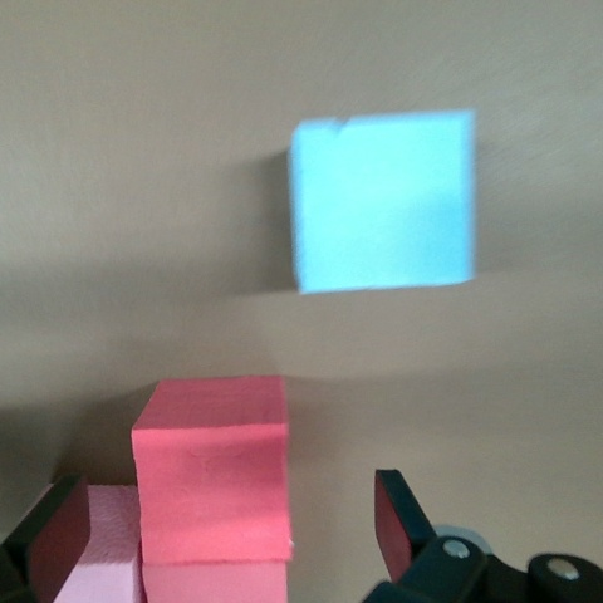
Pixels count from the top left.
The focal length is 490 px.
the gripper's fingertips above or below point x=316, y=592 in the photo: Above
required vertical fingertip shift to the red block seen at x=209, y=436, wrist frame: Up 0.007 meters
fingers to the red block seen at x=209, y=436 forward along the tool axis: 0.022 meters
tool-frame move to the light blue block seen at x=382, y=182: Right 0.052 meters, up 0.101 meters and forward 0.018 meters
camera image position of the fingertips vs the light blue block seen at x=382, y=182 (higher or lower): Lower
